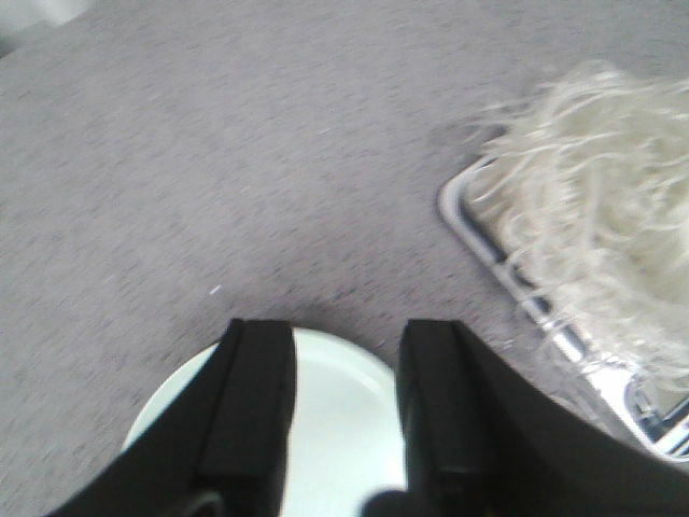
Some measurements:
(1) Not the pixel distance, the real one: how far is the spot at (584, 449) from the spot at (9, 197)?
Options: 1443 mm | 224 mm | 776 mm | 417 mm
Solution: 417 mm
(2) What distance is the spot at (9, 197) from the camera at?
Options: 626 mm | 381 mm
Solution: 381 mm
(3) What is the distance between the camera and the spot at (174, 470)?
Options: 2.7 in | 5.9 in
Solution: 2.7 in
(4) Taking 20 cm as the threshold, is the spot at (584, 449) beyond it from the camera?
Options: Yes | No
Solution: No
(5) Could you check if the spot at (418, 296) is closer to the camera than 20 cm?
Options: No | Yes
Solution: No
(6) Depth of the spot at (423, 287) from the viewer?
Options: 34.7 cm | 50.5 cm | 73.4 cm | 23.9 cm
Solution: 34.7 cm
